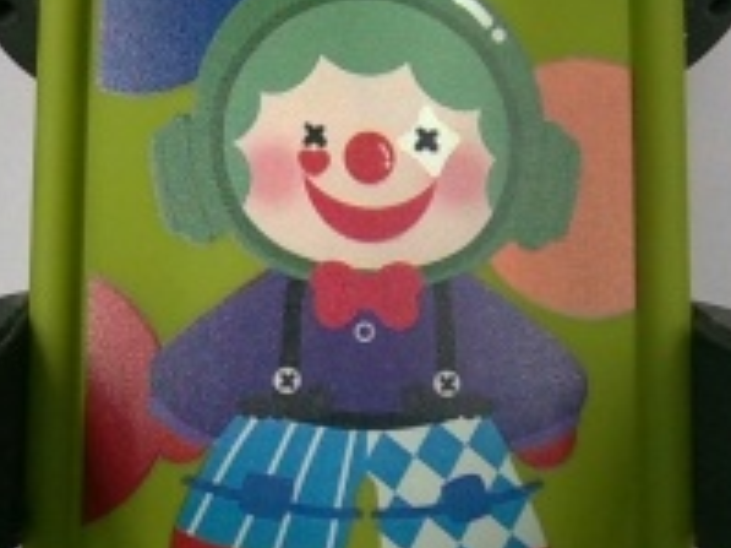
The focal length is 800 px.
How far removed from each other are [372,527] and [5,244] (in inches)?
4.49

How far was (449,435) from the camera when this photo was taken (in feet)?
0.26

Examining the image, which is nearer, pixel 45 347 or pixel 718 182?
pixel 45 347

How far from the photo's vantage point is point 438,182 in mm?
81

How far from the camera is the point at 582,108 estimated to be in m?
0.08

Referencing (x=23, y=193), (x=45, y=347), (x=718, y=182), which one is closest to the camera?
(x=45, y=347)

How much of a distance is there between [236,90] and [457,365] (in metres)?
0.04

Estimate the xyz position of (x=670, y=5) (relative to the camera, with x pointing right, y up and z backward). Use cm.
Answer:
(3.0, 2.7, -8.4)

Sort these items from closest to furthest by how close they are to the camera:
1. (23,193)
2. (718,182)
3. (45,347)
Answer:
(45,347)
(23,193)
(718,182)

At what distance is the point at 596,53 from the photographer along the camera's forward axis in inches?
3.28

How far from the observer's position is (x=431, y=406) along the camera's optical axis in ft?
0.26

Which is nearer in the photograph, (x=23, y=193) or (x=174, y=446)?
(x=174, y=446)

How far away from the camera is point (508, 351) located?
0.263ft

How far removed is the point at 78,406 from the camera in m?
0.07

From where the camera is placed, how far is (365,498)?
0.253ft

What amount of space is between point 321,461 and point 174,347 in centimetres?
1.8

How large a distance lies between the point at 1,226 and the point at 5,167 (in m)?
0.01

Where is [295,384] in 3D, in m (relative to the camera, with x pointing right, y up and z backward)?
(-0.007, -0.011, -0.077)

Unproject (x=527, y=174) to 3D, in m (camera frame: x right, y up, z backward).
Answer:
(0.016, 0.010, -0.082)

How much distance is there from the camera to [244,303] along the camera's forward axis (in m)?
0.08

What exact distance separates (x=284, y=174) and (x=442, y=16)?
2.3 cm
